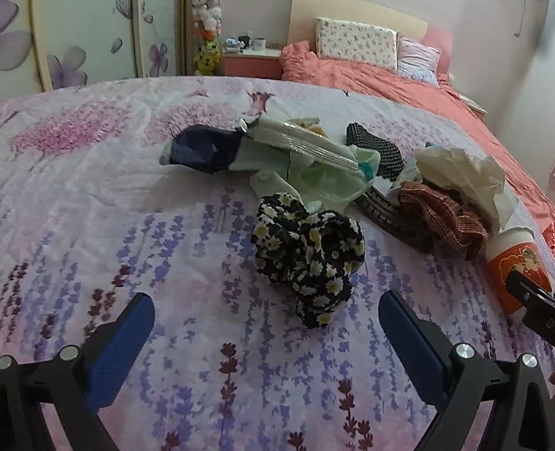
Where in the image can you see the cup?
(518, 264)

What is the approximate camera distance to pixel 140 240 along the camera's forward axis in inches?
7.05

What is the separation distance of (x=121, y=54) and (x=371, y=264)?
61.44 inches

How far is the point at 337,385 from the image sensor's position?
129 millimetres

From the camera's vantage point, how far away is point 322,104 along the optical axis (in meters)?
0.393

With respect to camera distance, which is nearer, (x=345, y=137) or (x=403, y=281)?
(x=403, y=281)

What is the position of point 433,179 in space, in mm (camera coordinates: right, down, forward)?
(146, -42, 220)

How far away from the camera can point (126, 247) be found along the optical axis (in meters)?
0.173

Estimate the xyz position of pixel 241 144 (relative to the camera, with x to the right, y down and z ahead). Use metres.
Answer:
(-0.030, -0.068, 0.218)

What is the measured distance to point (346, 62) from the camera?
1651 mm

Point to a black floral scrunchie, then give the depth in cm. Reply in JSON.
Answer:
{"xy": [309, 255], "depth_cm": 12.6}

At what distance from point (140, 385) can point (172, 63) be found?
2.241m

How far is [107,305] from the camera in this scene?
0.141 meters

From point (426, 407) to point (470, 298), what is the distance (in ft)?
0.334

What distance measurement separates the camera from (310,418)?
0.116 metres

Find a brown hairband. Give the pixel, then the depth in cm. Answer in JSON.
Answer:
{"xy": [389, 216], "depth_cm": 21.8}

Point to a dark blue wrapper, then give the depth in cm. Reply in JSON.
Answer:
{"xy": [203, 149], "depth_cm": 20.7}

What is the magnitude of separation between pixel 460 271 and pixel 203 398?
0.715 feet

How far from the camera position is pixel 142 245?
17.6 cm

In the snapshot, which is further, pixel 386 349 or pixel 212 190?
pixel 212 190

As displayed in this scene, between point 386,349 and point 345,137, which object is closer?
point 386,349
